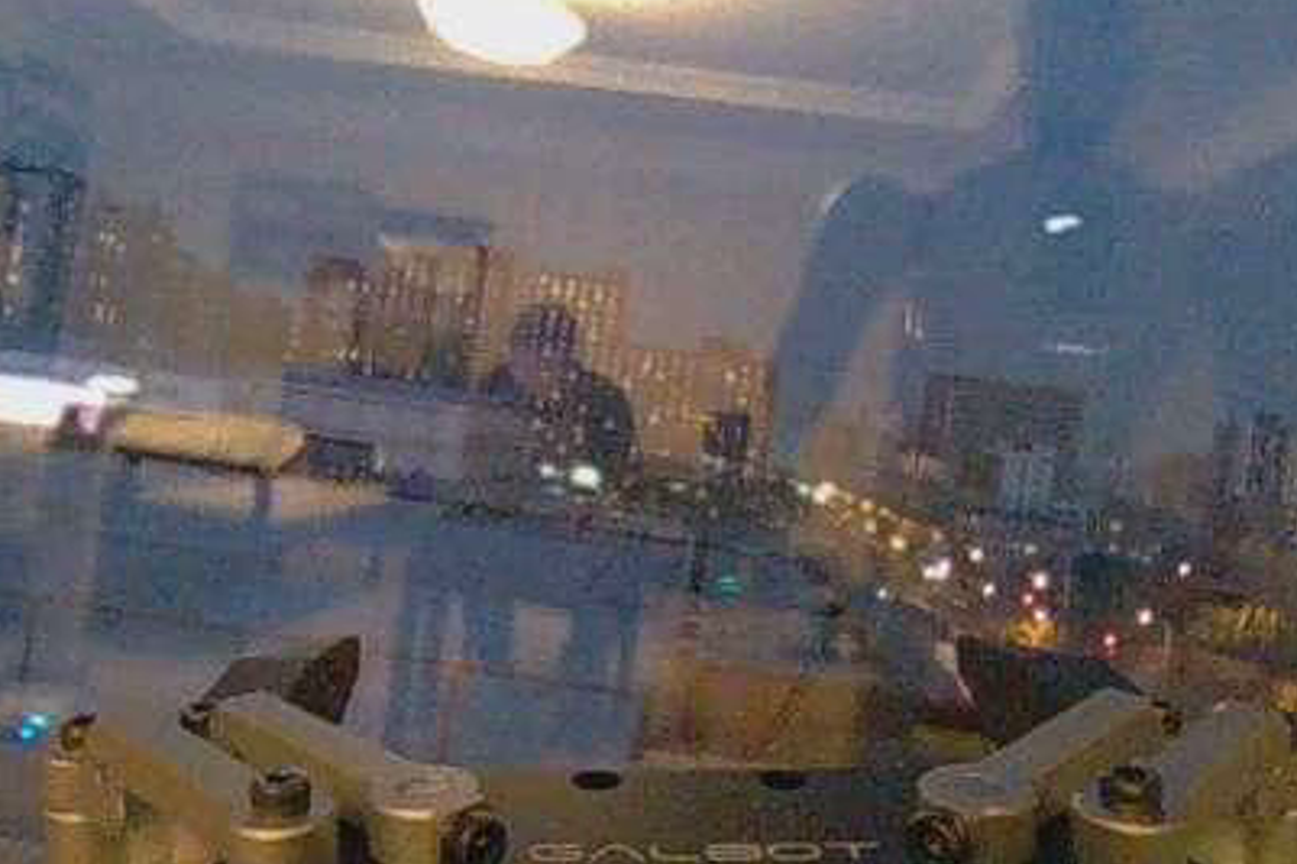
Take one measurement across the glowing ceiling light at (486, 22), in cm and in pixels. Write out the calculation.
Actual size ≈ 7.4 cm
Opposite edges: (419, 9), (581, 41)
Apparent size = √((581 − 419)² + (41 − 9)²) = 165 px
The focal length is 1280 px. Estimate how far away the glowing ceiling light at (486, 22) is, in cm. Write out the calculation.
Distance = focal length × actual size ÷ apparent size = 1280 × 7.4 ÷ 165 = 57.4 cm
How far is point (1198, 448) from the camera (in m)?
0.54
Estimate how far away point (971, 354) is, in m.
0.55
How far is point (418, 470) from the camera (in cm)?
56.4
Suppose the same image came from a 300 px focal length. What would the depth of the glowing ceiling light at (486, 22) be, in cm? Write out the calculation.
Distance = focal length × actual size ÷ apparent size = 300 × 7.4 ÷ 165 = 13.5 cm
